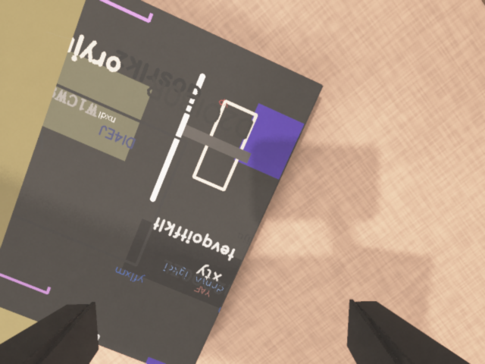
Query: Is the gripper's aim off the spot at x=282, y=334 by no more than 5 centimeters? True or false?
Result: False.
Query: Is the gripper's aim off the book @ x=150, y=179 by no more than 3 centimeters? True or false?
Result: False.
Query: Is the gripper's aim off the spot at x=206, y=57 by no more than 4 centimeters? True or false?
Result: False.
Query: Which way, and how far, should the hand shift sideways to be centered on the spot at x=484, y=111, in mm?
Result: right 161
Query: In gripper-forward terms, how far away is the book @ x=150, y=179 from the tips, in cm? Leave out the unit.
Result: 7.2
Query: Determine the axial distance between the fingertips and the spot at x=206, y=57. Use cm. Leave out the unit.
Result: 7.2
